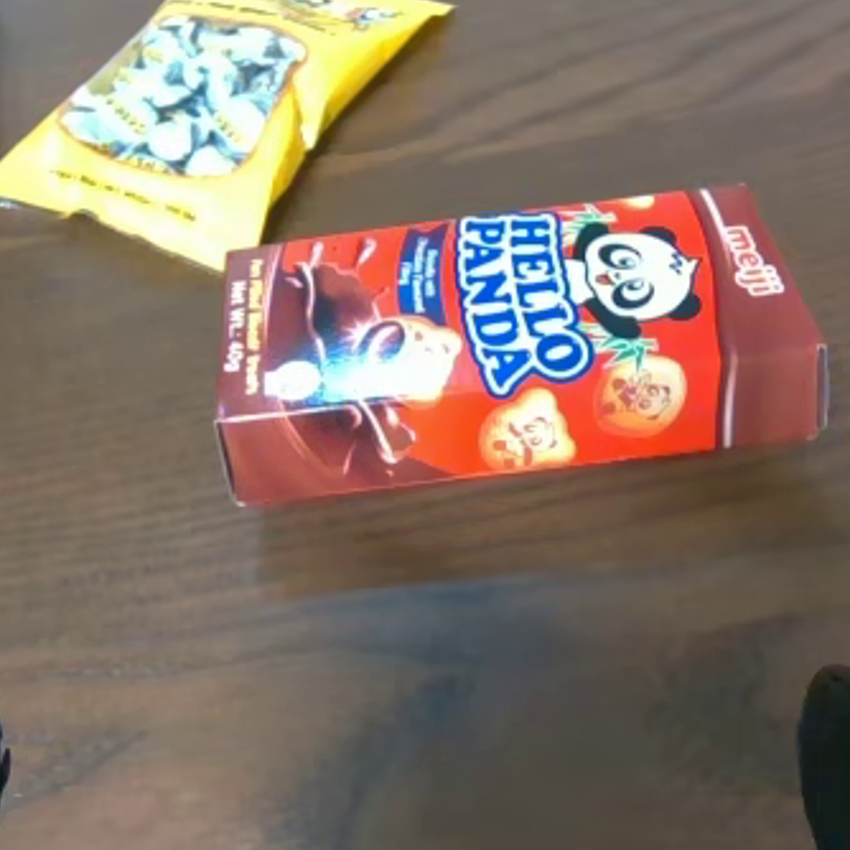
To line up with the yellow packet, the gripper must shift left.
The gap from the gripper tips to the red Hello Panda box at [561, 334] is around 0.12 metres.
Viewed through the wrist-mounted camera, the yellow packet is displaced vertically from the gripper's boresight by 0.04 metres up.
